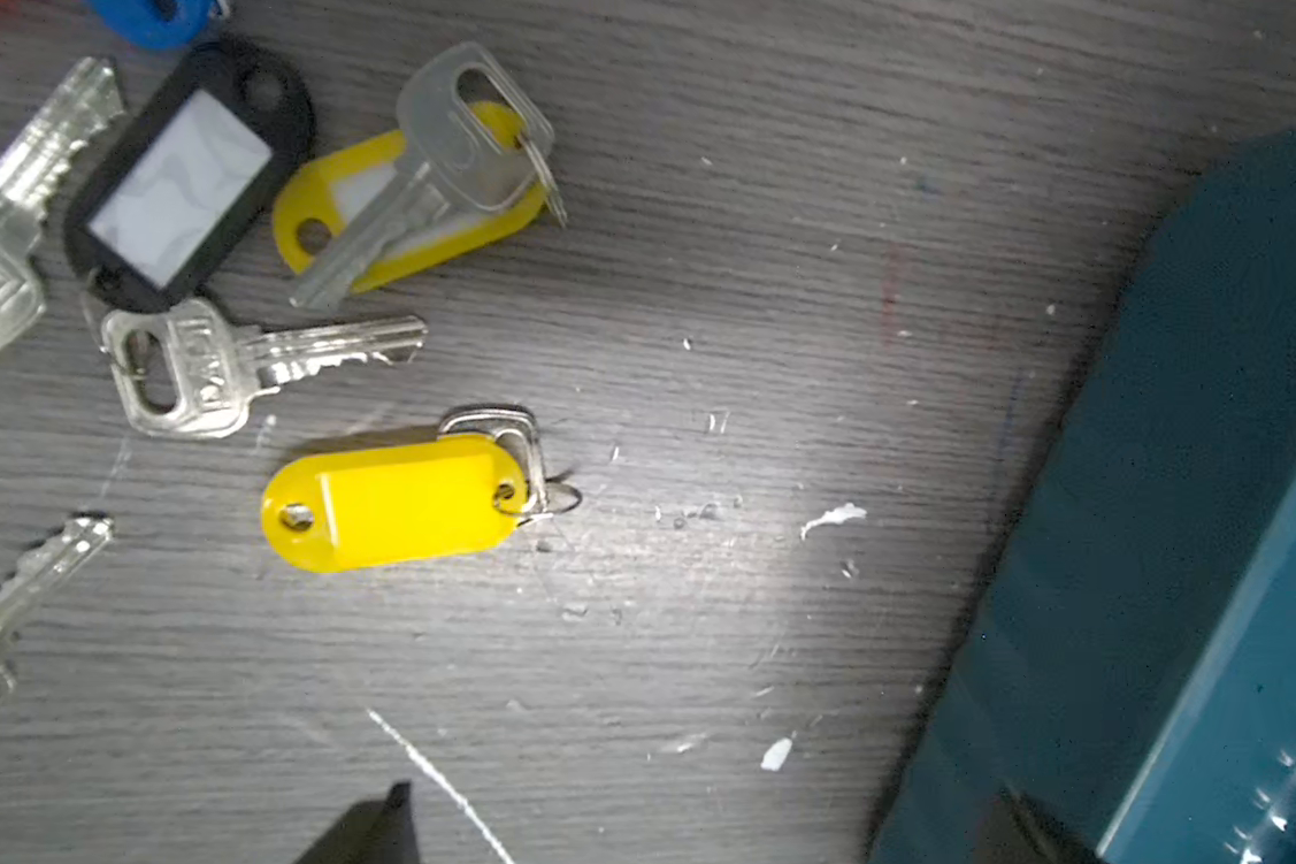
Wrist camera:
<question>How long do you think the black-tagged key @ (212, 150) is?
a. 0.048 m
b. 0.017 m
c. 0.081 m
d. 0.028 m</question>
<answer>a.</answer>
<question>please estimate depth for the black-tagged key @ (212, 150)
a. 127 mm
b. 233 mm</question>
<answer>a.</answer>
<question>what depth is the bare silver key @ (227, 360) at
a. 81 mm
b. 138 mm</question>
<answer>b.</answer>
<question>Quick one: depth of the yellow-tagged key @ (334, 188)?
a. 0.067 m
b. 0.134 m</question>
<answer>b.</answer>
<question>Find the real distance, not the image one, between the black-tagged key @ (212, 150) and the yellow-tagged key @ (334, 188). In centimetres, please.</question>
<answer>1.9 cm</answer>
